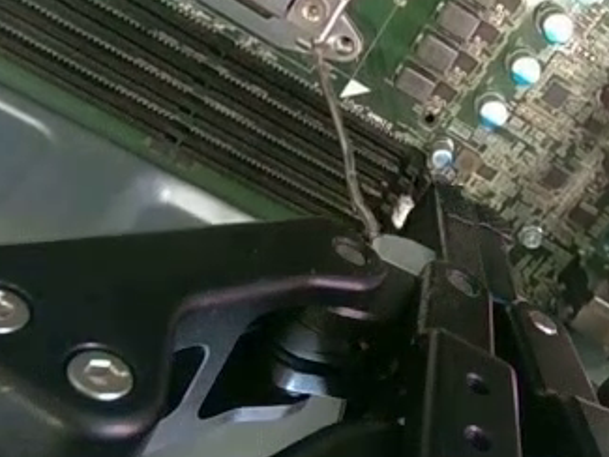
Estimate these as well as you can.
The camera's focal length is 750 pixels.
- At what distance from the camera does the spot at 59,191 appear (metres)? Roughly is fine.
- Around 0.21 metres
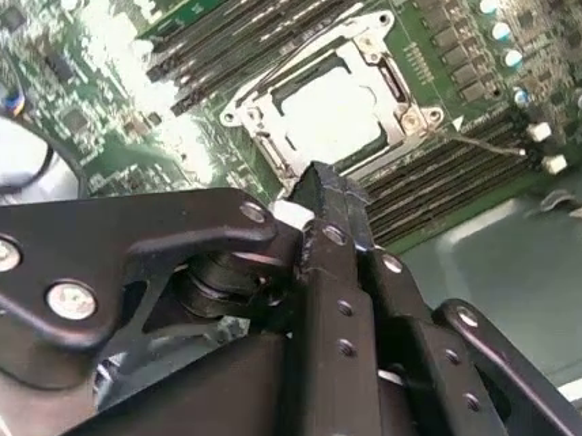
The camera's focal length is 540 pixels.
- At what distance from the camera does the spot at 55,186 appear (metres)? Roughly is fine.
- Around 0.33 metres
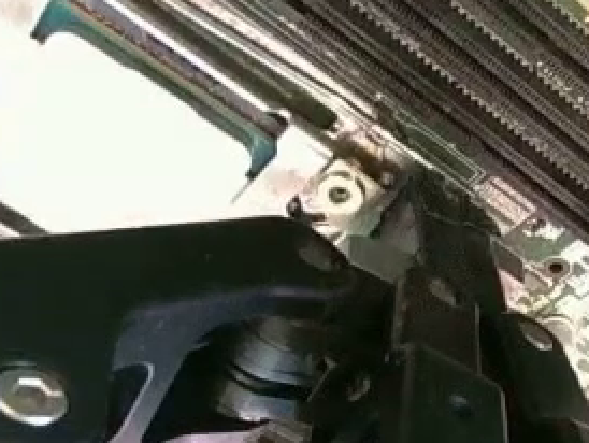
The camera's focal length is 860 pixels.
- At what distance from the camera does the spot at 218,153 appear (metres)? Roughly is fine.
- Around 0.15 metres
